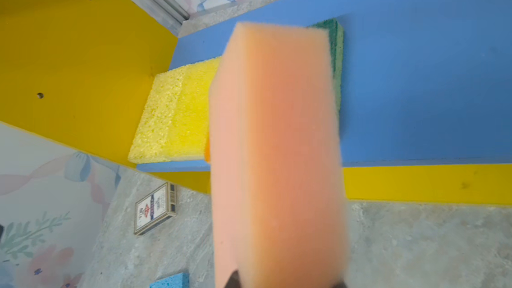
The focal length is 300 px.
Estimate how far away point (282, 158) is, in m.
0.08
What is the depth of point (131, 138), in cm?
40.1
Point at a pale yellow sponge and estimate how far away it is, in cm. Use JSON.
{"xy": [171, 137], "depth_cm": 35.2}
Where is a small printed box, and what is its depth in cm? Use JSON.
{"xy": [156, 207], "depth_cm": 54.0}
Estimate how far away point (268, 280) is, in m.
0.07
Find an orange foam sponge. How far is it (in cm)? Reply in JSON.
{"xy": [279, 216], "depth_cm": 7.7}
